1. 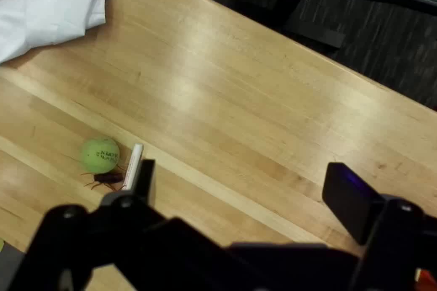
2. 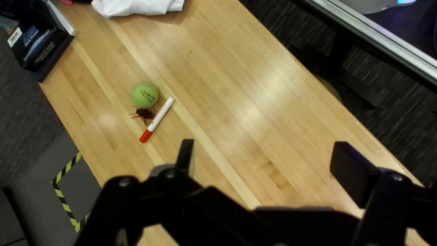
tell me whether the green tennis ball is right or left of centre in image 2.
Left
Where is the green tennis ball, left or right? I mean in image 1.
Left
